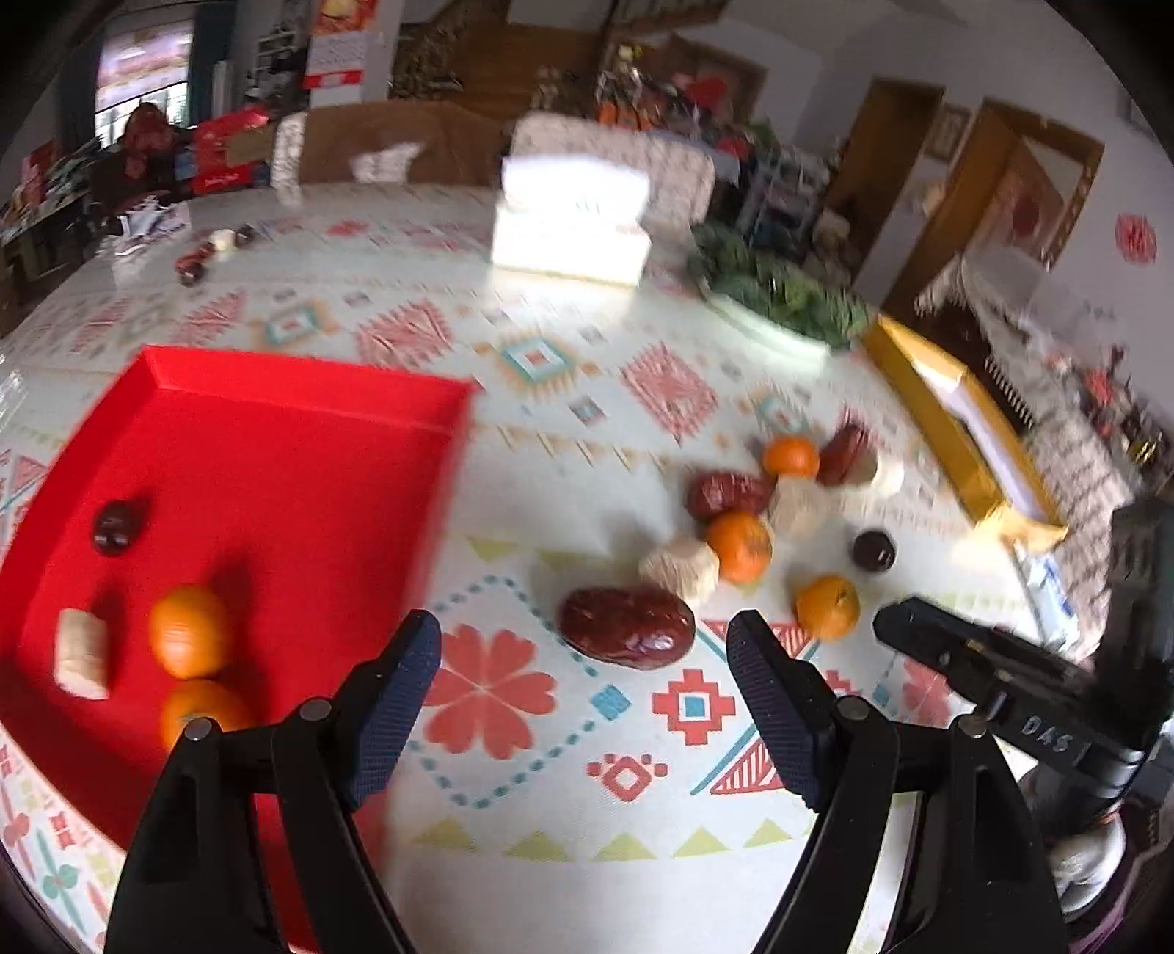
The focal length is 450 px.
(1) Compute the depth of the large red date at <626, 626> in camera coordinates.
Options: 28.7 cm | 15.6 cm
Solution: 15.6 cm
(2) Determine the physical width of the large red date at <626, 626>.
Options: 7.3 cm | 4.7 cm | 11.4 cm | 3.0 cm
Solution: 3.0 cm
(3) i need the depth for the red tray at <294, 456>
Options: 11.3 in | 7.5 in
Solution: 7.5 in
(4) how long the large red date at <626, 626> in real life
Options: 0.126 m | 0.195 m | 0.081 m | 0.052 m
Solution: 0.052 m
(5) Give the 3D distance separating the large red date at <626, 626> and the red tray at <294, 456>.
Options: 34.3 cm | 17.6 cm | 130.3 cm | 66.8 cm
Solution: 17.6 cm
